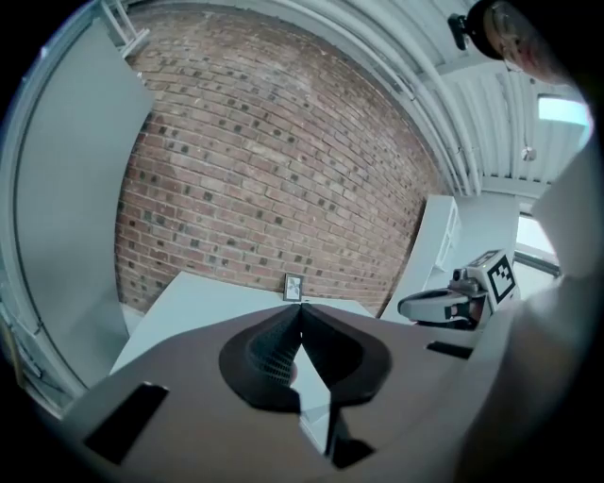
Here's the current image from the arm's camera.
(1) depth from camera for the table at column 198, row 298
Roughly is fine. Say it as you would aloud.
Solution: fifty centimetres
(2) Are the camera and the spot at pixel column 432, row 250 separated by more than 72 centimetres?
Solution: yes
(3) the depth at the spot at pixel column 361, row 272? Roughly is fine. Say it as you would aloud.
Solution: one hundred six centimetres
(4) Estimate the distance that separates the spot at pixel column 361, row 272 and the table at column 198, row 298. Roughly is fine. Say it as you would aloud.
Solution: one hundred seven centimetres
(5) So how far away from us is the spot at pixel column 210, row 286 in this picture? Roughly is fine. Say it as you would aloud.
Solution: sixty-one centimetres
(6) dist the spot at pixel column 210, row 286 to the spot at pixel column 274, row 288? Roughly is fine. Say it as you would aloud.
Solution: thirty-five centimetres
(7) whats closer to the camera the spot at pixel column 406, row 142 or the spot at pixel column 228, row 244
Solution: the spot at pixel column 228, row 244
